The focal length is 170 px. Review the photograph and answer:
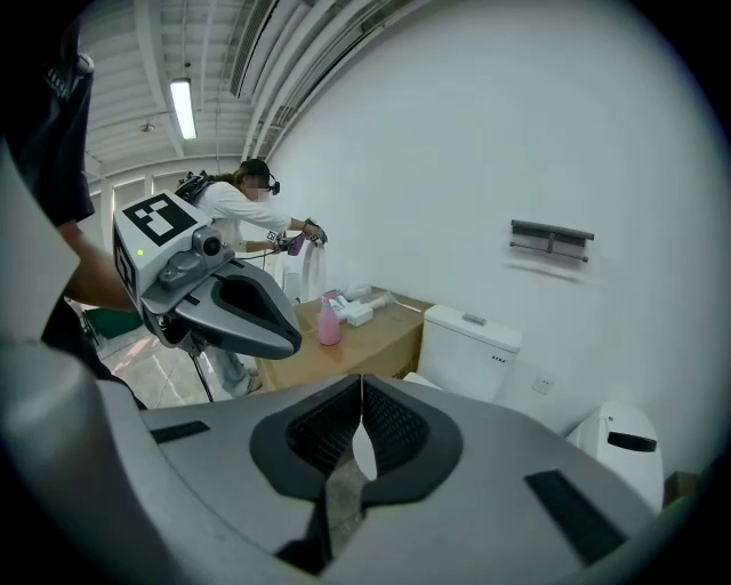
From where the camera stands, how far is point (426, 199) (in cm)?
78.0

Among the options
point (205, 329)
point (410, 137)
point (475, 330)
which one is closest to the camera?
point (205, 329)

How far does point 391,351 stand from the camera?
2.036ft

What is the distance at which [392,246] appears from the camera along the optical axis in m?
1.022

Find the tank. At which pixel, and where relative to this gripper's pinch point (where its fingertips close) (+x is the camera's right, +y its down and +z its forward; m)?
[472, 347], offset (0.384, 0.149, 0.413)

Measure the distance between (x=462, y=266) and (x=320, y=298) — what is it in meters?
0.821

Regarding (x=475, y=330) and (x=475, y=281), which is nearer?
(x=475, y=330)

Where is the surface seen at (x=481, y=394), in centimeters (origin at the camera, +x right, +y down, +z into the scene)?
(44.1, 39.1, 50.7)

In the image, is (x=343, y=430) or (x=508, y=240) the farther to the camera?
(x=508, y=240)

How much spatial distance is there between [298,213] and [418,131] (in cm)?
169.5

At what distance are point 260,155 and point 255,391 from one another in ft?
12.951

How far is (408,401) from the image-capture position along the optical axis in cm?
6.8

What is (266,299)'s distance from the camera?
0.154 metres

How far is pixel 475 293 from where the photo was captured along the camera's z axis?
27.85 inches

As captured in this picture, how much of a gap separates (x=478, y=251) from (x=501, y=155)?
16.39 inches

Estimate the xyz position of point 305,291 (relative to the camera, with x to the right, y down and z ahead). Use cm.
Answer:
(-45.1, 2.0, 132.1)

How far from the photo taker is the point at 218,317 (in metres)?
0.110

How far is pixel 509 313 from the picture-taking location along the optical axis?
600 millimetres
